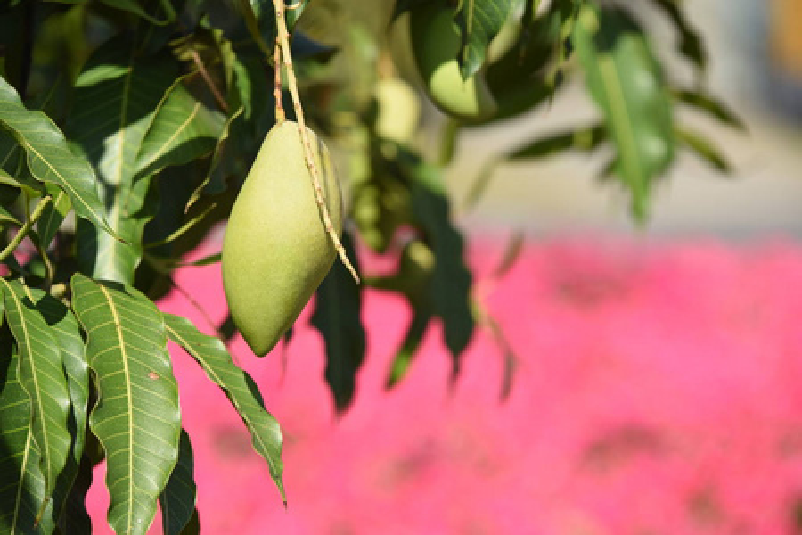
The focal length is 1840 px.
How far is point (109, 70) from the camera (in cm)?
96.9
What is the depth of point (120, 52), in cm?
98.2
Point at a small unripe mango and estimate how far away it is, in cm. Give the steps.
Location: (278, 238)
Edge pixels: (257, 353), (296, 123)
Apparent size = √((296 - 257)² + (353 - 123)²) = 233 px
Physical size ≈ 10.4 cm
Distance from the camera = focal length · physical size / apparent size = 1840 · 10.4 / 233 = 82.1 cm
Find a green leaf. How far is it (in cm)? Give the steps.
Location: (116, 148)
Edge pixels: (111, 279), (122, 38)
Apparent size = √((122 - 111)² + (279 - 38)²) = 241 px
Physical size ≈ 12.4 cm
Distance from the camera = focal length · physical size / apparent size = 1840 · 12.4 / 241 = 94.7 cm
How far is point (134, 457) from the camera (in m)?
0.81
